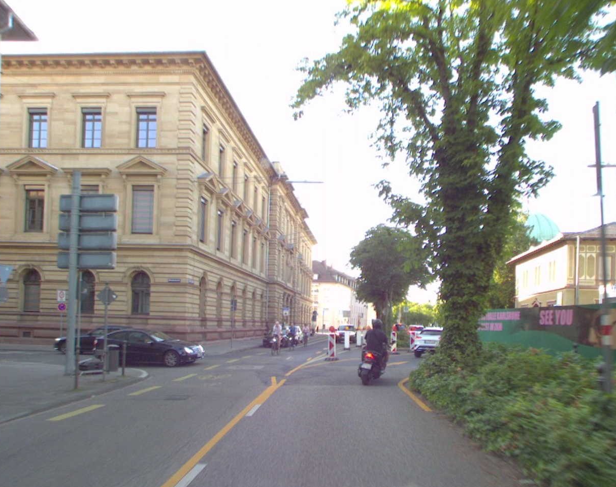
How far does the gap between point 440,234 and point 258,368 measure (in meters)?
7.62

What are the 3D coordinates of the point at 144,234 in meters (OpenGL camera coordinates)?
(-9.38, 0.41, -28.55)

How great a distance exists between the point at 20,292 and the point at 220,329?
12.2 m

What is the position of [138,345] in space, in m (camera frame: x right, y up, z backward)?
(-6.47, -3.84, -18.28)

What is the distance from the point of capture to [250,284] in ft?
138

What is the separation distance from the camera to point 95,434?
22.4 feet

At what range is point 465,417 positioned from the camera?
710cm

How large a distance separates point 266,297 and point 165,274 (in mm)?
21966

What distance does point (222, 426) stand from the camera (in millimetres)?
7096

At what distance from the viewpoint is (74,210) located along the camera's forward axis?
47.5 feet

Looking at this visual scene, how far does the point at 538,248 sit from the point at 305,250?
3653 cm

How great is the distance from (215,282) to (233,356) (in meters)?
10.2

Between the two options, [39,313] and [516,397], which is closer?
[516,397]

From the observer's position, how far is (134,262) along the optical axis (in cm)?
2795

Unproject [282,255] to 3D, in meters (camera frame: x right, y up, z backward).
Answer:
(-2.83, -1.44, -53.20)

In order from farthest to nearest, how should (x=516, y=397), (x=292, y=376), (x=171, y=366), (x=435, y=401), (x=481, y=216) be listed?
(x=171, y=366), (x=292, y=376), (x=481, y=216), (x=435, y=401), (x=516, y=397)

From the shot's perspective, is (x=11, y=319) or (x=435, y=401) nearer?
(x=435, y=401)

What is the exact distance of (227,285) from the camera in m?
35.5

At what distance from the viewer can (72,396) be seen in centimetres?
1037

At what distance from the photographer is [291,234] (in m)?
56.5

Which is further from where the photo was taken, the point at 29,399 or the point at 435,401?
the point at 29,399

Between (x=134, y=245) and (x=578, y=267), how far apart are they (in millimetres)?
39906

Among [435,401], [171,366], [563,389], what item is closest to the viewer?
[563,389]
